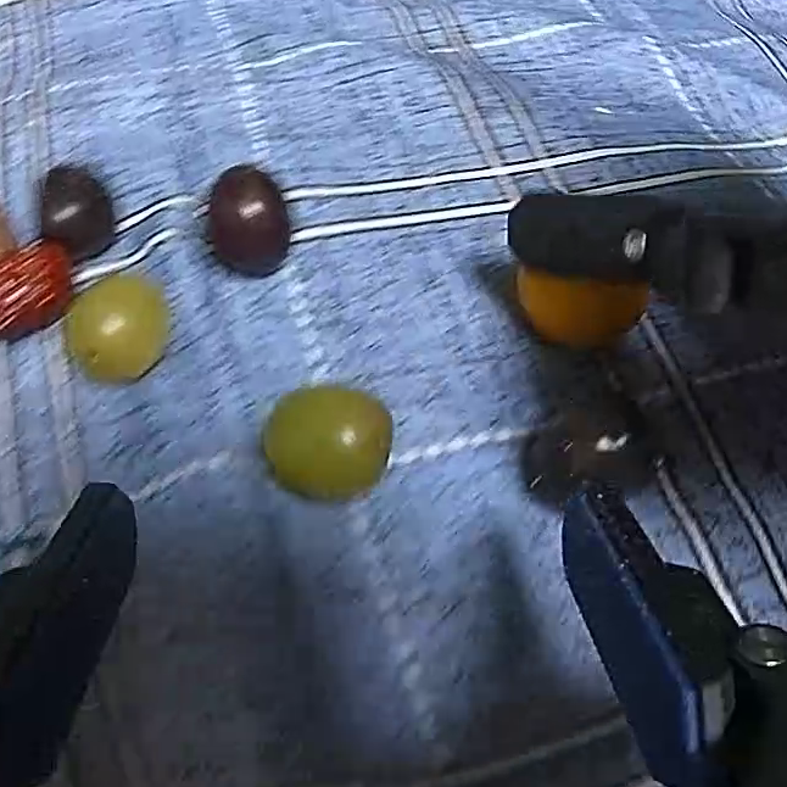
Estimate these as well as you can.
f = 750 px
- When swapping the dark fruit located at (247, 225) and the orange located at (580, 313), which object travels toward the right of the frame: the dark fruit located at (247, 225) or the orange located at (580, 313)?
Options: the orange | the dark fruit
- the dark fruit
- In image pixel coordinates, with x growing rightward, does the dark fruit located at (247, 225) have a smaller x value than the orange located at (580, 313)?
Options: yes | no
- yes
